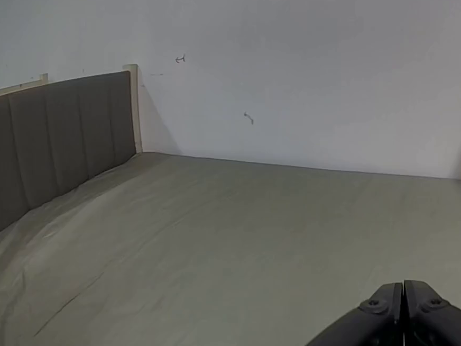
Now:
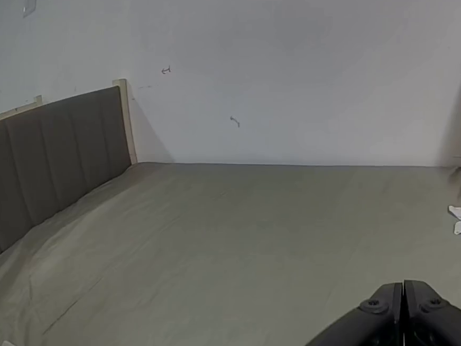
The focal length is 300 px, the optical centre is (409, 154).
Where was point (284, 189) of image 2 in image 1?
[298, 192]
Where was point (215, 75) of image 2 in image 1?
[232, 68]
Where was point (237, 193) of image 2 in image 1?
[249, 193]
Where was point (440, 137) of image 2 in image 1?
[457, 149]
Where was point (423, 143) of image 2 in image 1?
[439, 155]
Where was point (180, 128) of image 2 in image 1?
[190, 120]
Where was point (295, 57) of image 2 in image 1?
[316, 57]
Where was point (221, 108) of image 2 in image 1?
[235, 103]
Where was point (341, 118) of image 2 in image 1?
[359, 123]
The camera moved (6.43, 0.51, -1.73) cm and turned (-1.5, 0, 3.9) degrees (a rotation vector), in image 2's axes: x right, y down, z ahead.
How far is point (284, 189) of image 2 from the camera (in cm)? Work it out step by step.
Match in image 1: (298, 192)
Lens distortion: too large to triangulate
Estimated depth ≈ 89.9 cm
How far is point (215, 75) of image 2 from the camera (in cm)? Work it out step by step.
Match in image 1: (232, 68)
Lens distortion: too large to triangulate
Estimated depth ≈ 99.6 cm
